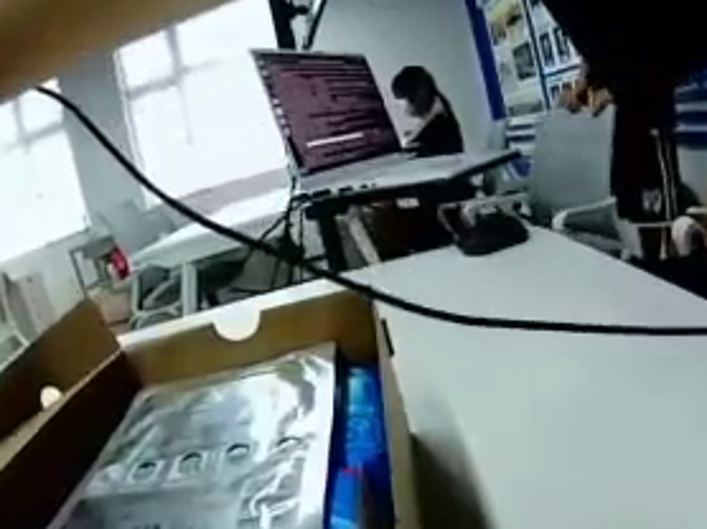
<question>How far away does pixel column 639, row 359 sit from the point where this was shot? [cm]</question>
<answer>about 30.8 cm</answer>
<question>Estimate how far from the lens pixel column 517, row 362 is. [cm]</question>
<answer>about 35.6 cm</answer>
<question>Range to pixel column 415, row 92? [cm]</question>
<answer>about 257.3 cm</answer>
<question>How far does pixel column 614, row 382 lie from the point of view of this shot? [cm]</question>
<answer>about 29.1 cm</answer>
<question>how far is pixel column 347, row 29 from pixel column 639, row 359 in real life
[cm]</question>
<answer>about 422.1 cm</answer>
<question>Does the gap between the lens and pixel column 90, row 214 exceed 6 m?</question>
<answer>no</answer>
